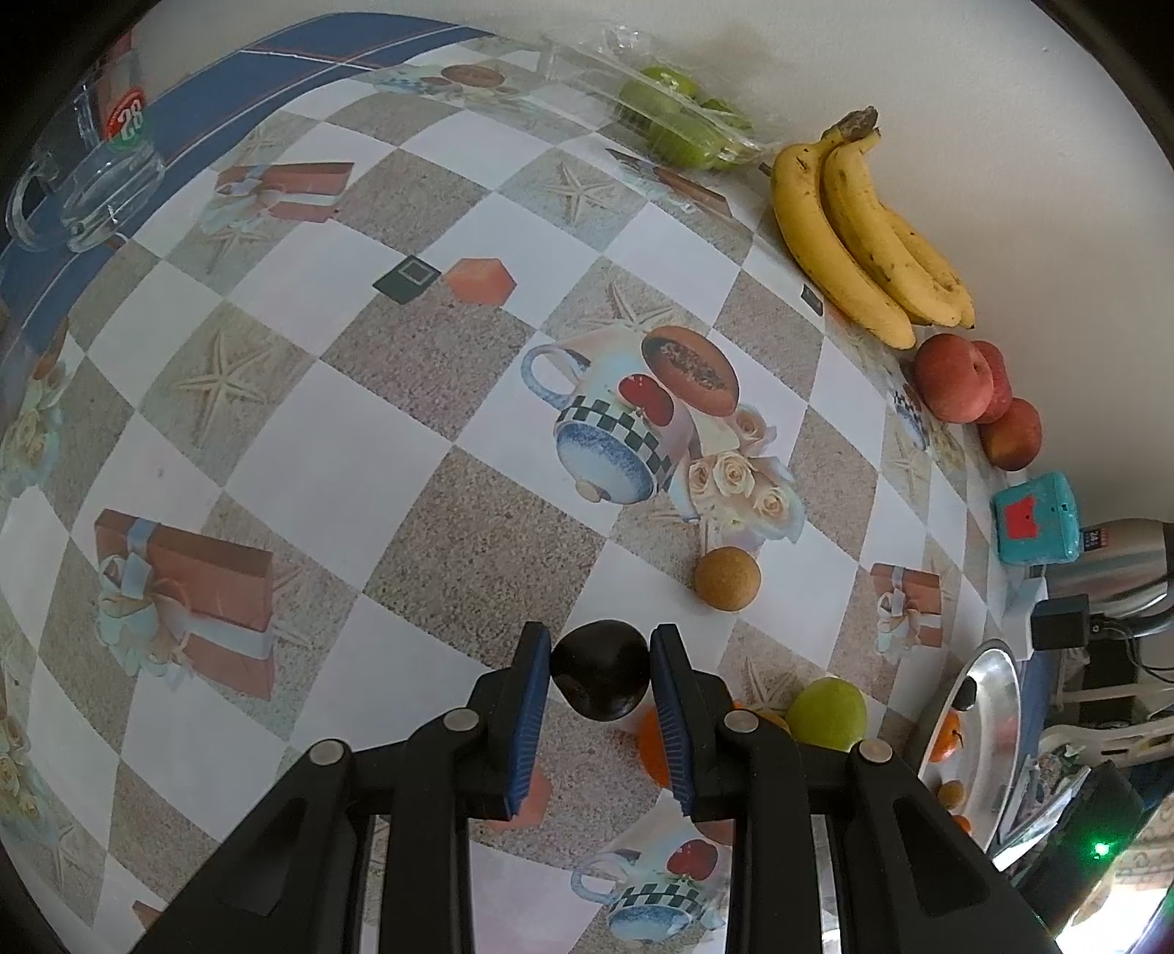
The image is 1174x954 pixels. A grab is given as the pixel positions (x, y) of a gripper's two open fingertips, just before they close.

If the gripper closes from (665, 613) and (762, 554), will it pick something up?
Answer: Yes

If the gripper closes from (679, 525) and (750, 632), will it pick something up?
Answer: Yes

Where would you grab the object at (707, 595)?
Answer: [[710, 525], [723, 637]]

